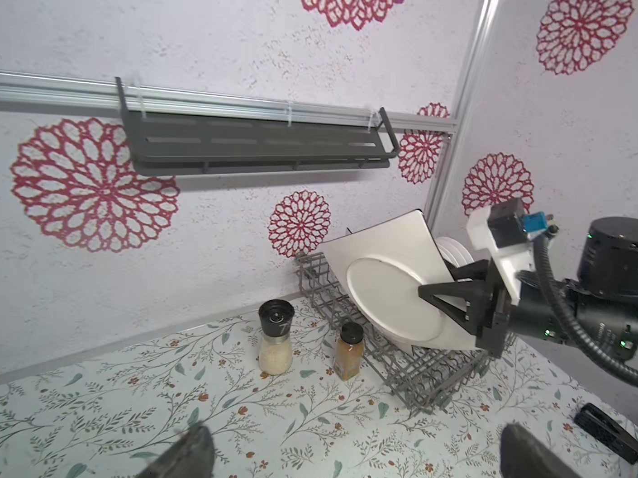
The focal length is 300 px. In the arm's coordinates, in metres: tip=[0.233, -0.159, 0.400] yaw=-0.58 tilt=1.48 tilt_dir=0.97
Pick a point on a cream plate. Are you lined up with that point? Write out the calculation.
Cream plate: pixel (388, 301)
Going straight down, the gripper lands: below the picture
Error right in the picture ≈ 0.071 m
Error up in the picture ≈ 0.284 m
Picture right, in the arm's axes = (cos(yaw), sin(yaw)) = (cos(-0.58), sin(-0.58)) = (0.836, -0.548)
Picture up, in the arm's axes = (-sin(yaw), cos(yaw)) = (0.548, 0.836)
Move = error right * picture right + error up * picture up = 0.071 * (0.836, -0.548) + 0.284 * (0.548, 0.836) = (0.215, 0.199) m
New position = tip + move = (0.233, -0.159) + (0.215, 0.199) = (0.448, 0.040) m
Distance to move = sqrt(0.215^2 + 0.199^2) = 0.293 m
Lined up (within 0.02 m)? 0.293 >= 0.02, so no
